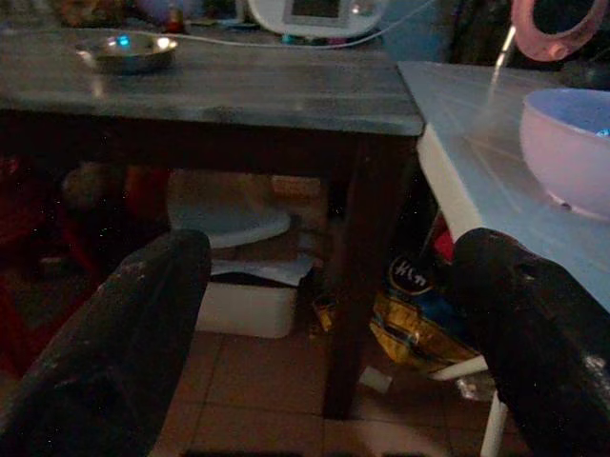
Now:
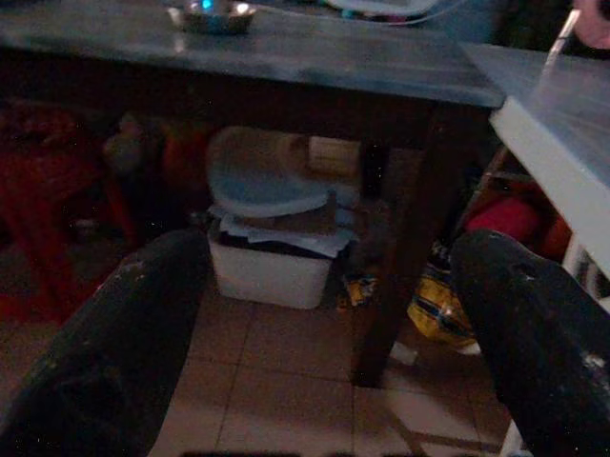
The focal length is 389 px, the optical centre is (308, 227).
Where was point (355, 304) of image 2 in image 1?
[326, 330]
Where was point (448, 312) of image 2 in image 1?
[416, 337]
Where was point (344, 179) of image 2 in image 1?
[308, 202]
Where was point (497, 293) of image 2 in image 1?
on the gripper
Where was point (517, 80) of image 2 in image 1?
[443, 103]
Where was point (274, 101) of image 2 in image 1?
[190, 141]
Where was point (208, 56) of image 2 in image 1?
[113, 101]
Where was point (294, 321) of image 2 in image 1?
[263, 352]
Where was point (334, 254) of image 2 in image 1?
[296, 282]
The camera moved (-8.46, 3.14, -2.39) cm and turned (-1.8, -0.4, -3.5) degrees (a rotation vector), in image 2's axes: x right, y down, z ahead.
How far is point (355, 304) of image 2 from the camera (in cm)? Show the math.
Match in image 1: (326, 330)
Lens distortion: small
With the camera's turn undone = (326, 330) rotated by (1.8, 0.4, 3.5) degrees = (323, 318)
Shift in x = 323 − 355 = -32 px
Pixels from centre = 323 − 308 = 15 px
Depth = (focal length × move right − pixels from centre × move ahead) / shift = (389 × (-8.46) − 15 × (-2.39)) / (-32) = (-3290.94 − (-35.85)) / (-32) = -3255.09 / (-32) = 101.7 cm
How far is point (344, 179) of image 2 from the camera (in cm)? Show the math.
Match in image 1: (308, 202)
Lens distortion: small
With the camera's turn undone = (308, 202) rotated by (1.8, 0.4, 3.5) degrees = (313, 190)
Shift in x = 313 − 344 = -31 px
Pixels from centre = 313 − 308 = 5 px
Depth = (focal length × move right − pixels from centre × move ahead) / shift = (389 × (-8.46) − 5 × (-2.39)) / (-31) = (-3290.94 − (-11.95)) / (-31) = -3278.99 / (-31) = 105.8 cm
